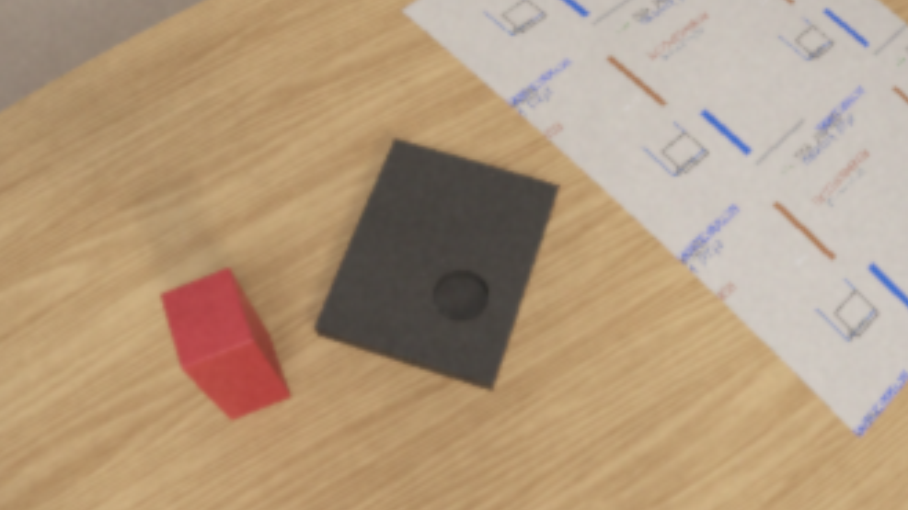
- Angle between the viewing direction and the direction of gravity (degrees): 25 degrees
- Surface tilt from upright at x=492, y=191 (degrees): 90 degrees
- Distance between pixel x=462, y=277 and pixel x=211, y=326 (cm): 11.8 cm
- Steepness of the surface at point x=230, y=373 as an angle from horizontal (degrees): 90 degrees
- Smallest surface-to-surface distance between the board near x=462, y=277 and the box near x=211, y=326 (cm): 1.9 cm
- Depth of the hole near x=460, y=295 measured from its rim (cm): 0.8 cm
